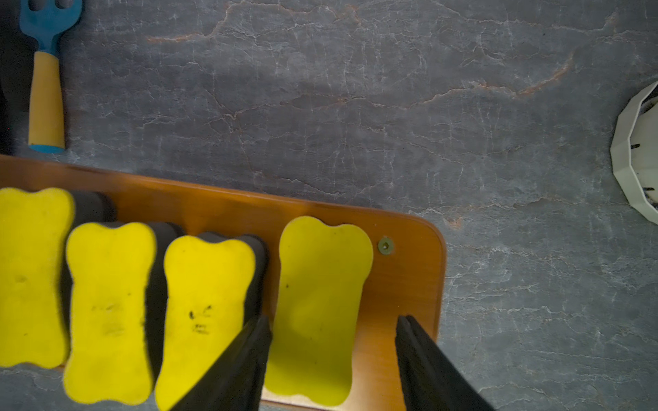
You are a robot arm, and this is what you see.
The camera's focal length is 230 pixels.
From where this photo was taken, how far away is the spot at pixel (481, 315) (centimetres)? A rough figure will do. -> I'd say 25 centimetres.
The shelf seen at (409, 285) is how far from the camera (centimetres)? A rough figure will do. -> Close to 11 centimetres.
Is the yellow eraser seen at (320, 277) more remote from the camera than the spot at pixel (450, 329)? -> No.
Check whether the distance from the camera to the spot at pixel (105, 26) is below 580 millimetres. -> Yes.
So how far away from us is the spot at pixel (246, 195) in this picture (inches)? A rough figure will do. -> The camera is 5 inches from the spot at pixel (246, 195).
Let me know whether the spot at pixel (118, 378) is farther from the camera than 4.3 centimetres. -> Yes.
